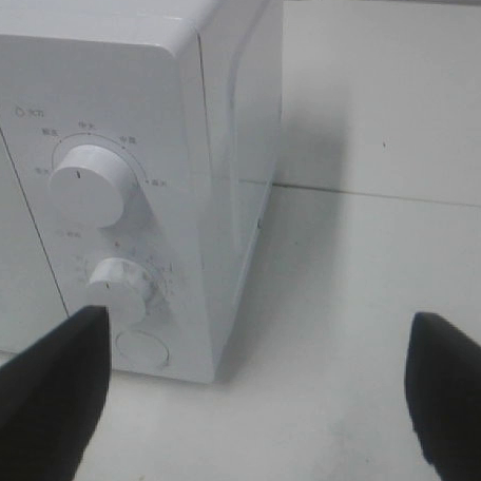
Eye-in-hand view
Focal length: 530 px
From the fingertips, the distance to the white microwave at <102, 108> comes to 15.7 centimetres.
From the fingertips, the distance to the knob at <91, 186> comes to 15.4 centimetres.
